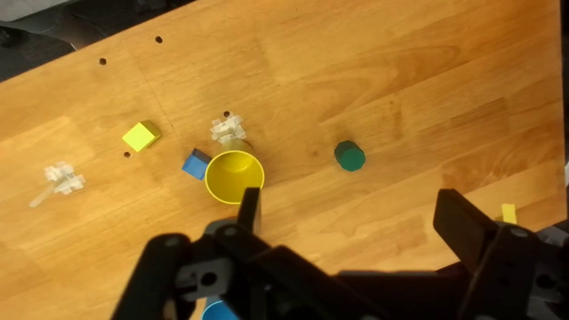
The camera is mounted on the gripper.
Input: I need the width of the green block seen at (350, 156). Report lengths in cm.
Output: 5.2
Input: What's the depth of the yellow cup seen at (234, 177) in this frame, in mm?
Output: 498
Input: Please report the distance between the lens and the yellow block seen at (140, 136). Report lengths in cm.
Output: 44.9
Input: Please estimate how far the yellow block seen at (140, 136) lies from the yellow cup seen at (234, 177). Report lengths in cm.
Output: 14.3
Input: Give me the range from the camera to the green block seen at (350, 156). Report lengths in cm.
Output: 48.6
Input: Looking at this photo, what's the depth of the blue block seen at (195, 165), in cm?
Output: 47.4
